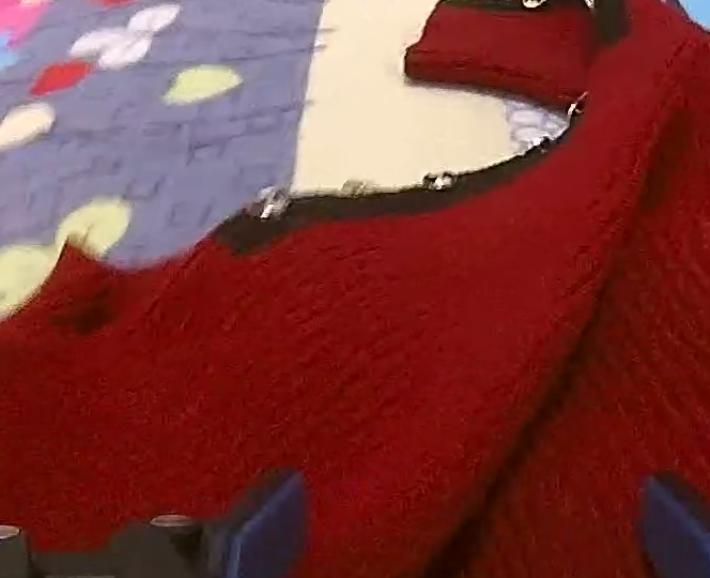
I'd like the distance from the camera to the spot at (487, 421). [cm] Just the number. 17.1
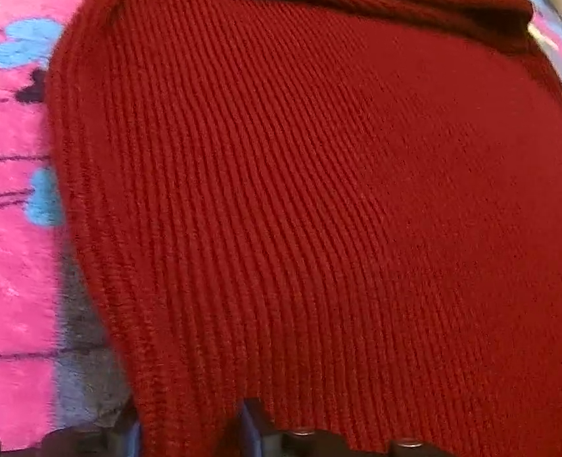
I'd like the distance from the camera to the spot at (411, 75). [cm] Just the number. 34.4
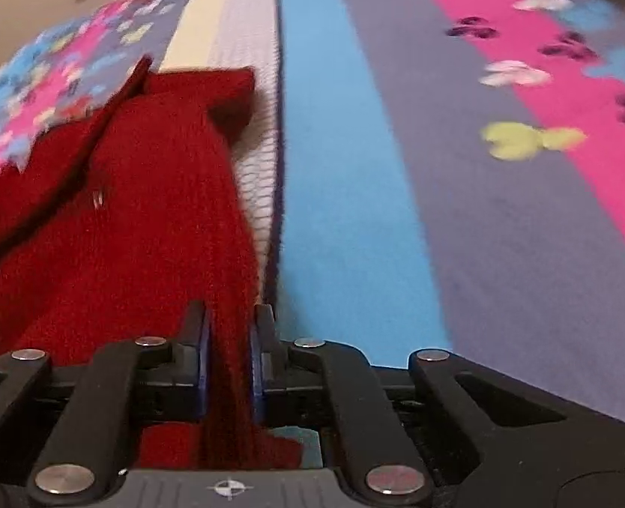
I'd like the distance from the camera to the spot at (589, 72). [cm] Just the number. 46.5
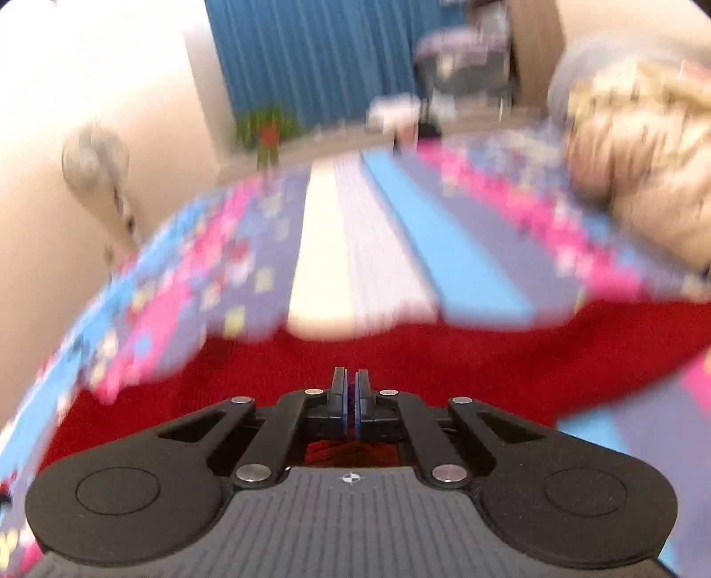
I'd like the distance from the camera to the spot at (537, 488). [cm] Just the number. 4.8
